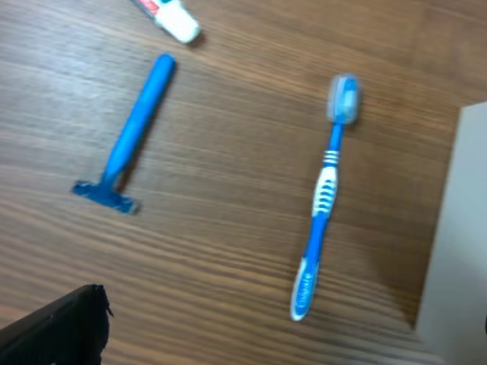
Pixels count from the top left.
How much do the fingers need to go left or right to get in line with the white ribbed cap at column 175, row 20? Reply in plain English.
From here, 8.3 cm to the left.
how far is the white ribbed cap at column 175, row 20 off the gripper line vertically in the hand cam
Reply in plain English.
Nudge it 4.3 cm up.
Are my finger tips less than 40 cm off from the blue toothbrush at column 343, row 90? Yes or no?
yes
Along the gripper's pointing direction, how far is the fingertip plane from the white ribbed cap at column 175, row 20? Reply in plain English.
It's 21.1 cm.
